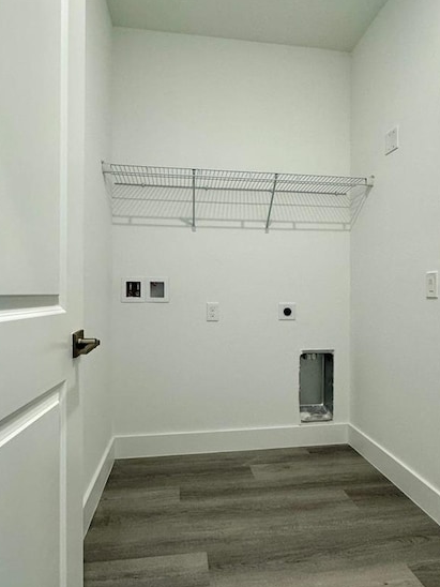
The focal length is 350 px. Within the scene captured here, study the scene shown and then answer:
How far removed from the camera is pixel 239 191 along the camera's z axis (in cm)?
224

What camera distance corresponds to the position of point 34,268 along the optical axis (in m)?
0.76

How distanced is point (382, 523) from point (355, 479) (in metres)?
0.36

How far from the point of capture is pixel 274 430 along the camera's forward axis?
2.26 meters

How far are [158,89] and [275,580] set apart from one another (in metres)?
2.54

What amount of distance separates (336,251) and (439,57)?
113 centimetres

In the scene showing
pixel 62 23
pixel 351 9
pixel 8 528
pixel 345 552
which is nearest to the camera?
pixel 8 528

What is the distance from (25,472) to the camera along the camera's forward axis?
696 millimetres

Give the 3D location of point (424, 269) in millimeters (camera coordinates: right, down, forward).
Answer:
(988, -116, 1640)

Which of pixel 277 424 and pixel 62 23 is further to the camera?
pixel 277 424

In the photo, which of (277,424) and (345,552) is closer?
(345,552)

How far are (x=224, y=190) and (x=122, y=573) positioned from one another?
1967mm

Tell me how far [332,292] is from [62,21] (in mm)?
1976

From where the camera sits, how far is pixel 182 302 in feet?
7.26

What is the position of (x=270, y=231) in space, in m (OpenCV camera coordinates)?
(0.34, -0.40, 2.28)

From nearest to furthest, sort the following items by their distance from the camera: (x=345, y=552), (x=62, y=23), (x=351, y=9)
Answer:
1. (x=62, y=23)
2. (x=345, y=552)
3. (x=351, y=9)

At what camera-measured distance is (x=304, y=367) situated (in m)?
2.37

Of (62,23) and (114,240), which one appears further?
(114,240)

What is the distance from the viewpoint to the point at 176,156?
2.19 m

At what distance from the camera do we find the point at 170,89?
219cm

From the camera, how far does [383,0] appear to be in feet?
6.30

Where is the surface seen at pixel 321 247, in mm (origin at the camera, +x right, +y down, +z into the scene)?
(691, -306, 2321)

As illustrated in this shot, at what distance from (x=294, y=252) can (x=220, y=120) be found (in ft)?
3.17
